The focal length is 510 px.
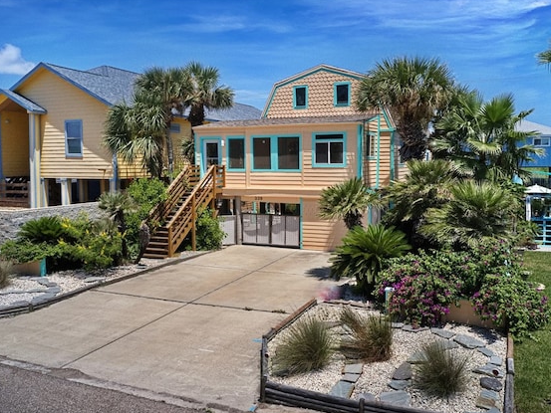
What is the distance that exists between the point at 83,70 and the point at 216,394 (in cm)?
2326

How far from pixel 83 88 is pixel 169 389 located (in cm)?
1904

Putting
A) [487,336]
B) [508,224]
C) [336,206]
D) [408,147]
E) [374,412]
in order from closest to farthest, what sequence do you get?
[374,412], [487,336], [508,224], [336,206], [408,147]

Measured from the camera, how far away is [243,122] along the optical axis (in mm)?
21759

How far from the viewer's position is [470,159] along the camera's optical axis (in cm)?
1551

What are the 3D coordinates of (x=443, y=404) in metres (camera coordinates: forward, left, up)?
(6.73, -2.22, -2.61)

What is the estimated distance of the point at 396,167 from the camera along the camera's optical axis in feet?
70.9

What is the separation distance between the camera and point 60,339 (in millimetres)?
9852

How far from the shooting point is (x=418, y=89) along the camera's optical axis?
16.6m

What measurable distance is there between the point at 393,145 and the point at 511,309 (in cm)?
1306

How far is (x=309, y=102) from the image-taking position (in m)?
22.7

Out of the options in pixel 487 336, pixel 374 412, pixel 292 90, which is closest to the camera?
pixel 374 412

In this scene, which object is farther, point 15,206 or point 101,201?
point 15,206

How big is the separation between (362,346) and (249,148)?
13.8 metres

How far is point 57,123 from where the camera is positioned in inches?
979

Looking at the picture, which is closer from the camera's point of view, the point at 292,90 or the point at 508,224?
the point at 508,224

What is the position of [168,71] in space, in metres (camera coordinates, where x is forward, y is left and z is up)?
(22.68, 4.71, 5.99)

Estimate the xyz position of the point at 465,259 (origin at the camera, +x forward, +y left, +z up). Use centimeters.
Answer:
(1048, -391, -108)

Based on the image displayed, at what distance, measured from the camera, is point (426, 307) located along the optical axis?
32.4 feet

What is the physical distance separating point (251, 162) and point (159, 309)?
10.6m

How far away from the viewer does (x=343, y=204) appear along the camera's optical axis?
557 inches

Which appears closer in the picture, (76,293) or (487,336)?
(487,336)

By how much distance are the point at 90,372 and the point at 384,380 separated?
466 cm
